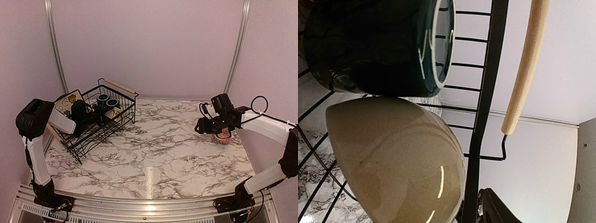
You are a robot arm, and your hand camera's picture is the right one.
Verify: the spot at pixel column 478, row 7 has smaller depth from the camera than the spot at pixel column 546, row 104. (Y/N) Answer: Y
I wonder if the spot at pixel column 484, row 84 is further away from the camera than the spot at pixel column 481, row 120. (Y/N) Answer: N
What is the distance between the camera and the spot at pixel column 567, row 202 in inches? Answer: 28.0
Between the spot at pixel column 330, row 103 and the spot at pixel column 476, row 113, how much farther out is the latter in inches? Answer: 2.3
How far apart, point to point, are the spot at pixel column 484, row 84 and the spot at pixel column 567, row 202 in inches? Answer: 43.1
